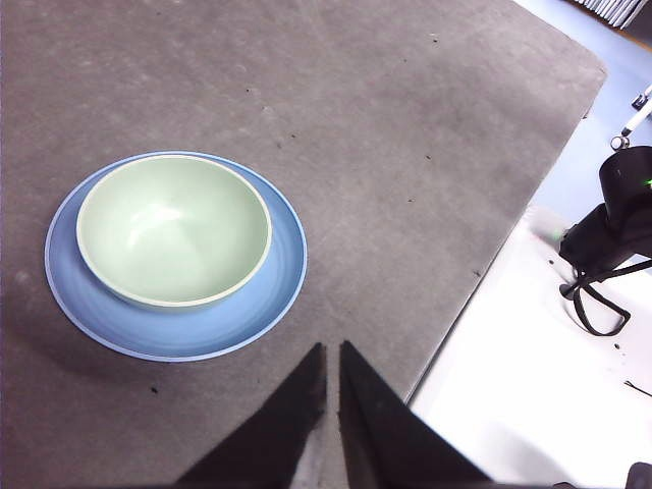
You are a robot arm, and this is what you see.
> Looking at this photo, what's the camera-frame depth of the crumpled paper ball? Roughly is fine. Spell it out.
No crumpled paper ball in view.
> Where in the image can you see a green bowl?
(173, 228)
